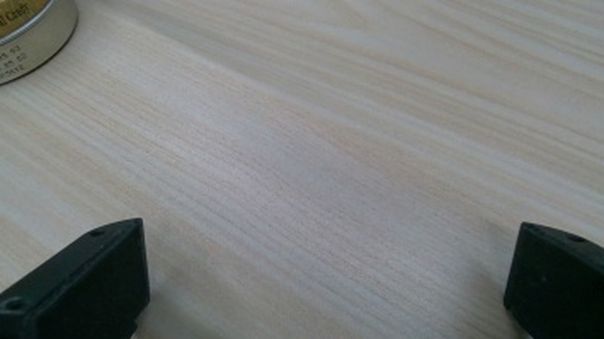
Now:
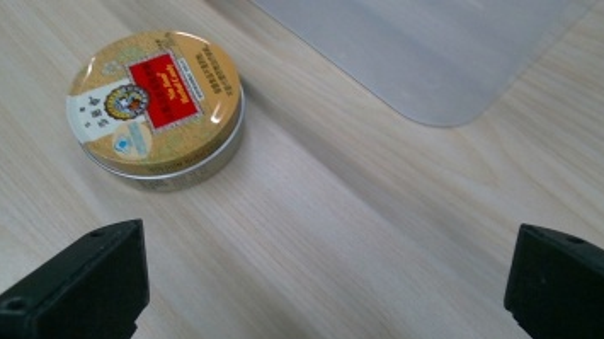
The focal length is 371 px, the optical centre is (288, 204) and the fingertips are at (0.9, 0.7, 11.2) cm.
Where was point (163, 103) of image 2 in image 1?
out of view
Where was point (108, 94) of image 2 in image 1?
out of view
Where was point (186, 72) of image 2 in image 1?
out of view
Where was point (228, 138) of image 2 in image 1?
[42, 10]
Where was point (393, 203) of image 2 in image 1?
[255, 60]
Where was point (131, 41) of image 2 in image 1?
out of view
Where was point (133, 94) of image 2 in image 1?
out of view
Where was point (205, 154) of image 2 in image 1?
[6, 23]
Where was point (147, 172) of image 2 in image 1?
out of view
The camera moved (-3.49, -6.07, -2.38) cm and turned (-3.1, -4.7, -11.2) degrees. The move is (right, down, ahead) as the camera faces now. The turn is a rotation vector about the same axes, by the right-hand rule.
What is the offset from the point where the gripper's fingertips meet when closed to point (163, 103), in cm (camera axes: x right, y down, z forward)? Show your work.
Same point in image 1: out of view, so can't triangulate
Depth by eye ≈ 14.9 cm
Right of the camera = (x − centre x) × depth / focal length = (163 − 288) × 14.9 / 371 = -5.0 cm
Down from the camera = (y − centre y) × depth / focal length = (103 − 204) × 14.9 / 371 = -4.1 cm
From the fingertips = (right, down, depth) − fingertips = (-5.0, -4.1, 14.9) − (0.9, 0.7, 11.2) = (-5.9, -4.8, 3.7) cm
Between the fingers? no
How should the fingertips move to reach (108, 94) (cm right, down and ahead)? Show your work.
Same point in image 1: out of view, so can't triangulate
Depth by eye ≈ 15.1 cm
Right of the camera = (x − centre x) × depth / focal length = (108 − 288) × 15.1 / 371 = -7.3 cm
Down from the camera = (y − centre y) × depth / focal length = (94 − 204) × 15.1 / 371 = -4.5 cm
From the fingertips = (right, down, depth) − fingertips = (-7.3, -4.5, 15.1) − (0.9, 0.7, 11.2) = (-8.2, -5.2, 3.9) cm
Between the fingers? no
